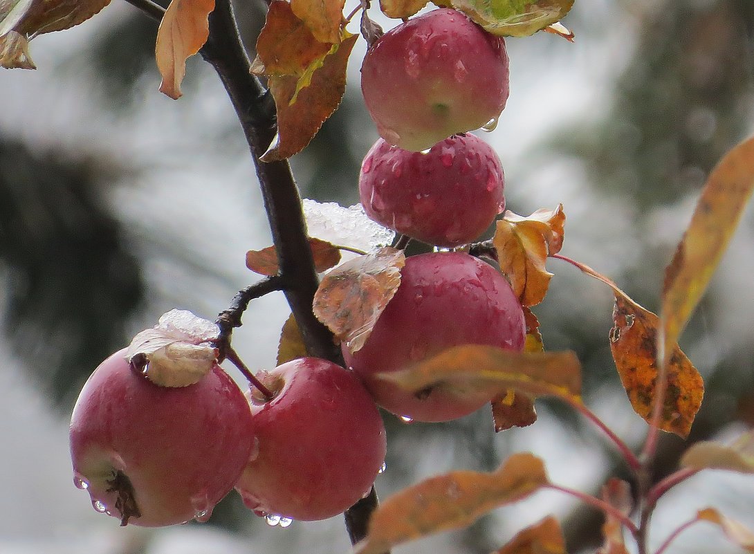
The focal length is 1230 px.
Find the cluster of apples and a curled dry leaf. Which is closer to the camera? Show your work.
Cluster of apples: at (326, 397), depth ≈ 32.1 cm
Curled dry leaf: at (494, 371), depth ≈ 25.4 cm
Comparison: 25.4 < 32.1
Closer to the camera: curled dry leaf
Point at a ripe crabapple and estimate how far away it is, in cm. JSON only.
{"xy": [158, 444], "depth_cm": 30.1}
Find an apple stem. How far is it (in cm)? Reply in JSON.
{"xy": [247, 373], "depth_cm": 32.5}
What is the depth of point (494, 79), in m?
0.317
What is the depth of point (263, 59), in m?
0.311
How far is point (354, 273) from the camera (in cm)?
31.7
